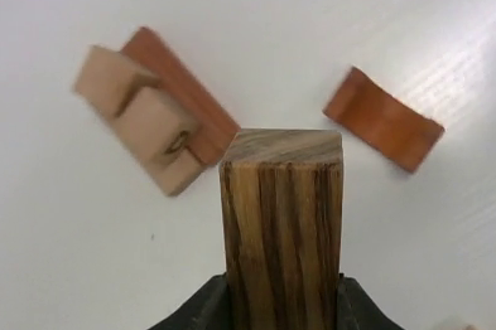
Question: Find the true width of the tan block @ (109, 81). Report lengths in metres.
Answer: 0.033 m.

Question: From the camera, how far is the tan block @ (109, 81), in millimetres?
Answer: 273 mm.

